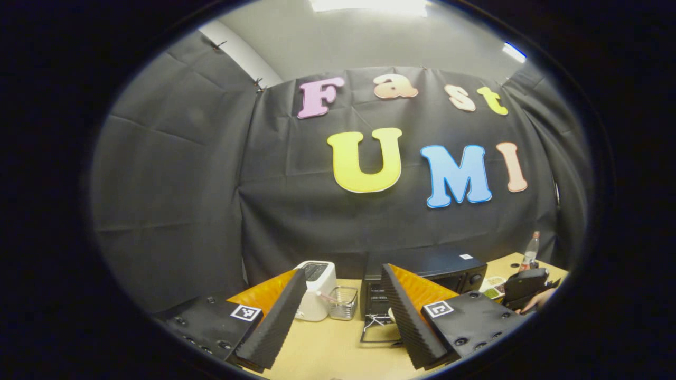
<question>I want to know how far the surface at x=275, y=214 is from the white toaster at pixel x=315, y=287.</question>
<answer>About 48 centimeters, straight-line.</answer>
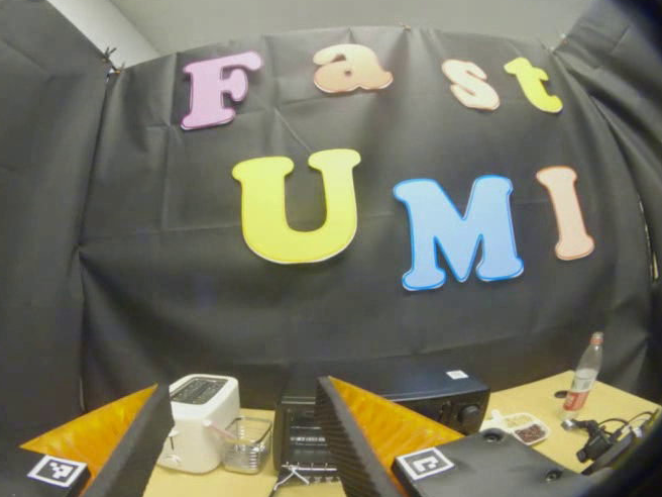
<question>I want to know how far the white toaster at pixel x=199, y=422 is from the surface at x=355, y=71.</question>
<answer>About 118 centimeters, straight-line.</answer>
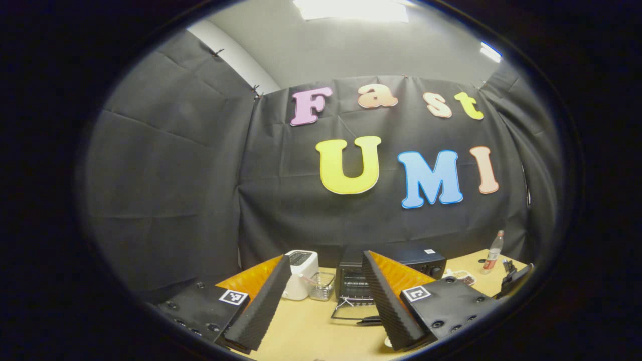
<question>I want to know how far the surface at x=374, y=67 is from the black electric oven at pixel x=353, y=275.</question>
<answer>About 269 centimeters, straight-line.</answer>
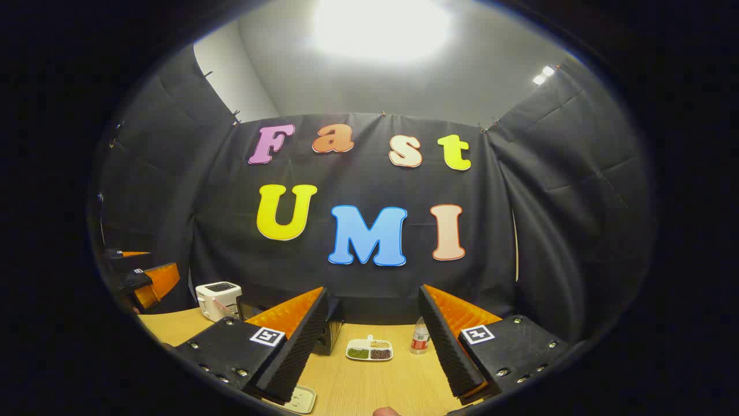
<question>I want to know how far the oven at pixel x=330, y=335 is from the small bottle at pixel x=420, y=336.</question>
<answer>About 28 centimeters, straight-line.</answer>
